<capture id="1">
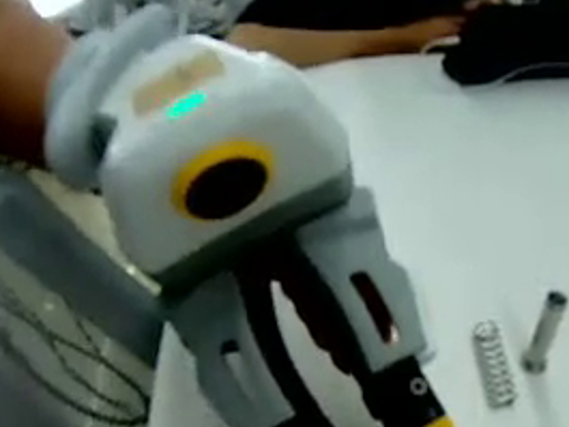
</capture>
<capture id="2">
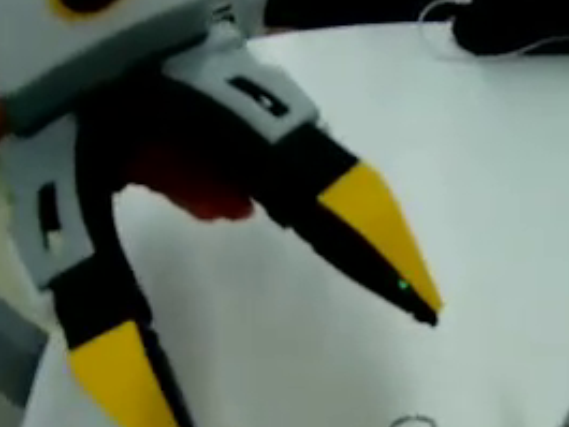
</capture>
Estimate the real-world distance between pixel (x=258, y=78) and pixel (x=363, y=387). ~12 centimeters
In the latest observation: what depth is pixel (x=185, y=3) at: ~13 centimeters
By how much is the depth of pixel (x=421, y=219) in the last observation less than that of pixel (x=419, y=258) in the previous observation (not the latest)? 7 centimeters
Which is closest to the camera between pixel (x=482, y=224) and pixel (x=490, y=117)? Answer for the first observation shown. pixel (x=482, y=224)
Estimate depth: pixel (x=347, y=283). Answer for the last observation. ~21 centimeters
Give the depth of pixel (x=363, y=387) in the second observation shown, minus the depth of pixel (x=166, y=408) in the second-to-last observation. -9 centimeters
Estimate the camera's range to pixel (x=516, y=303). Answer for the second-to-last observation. ~26 centimeters
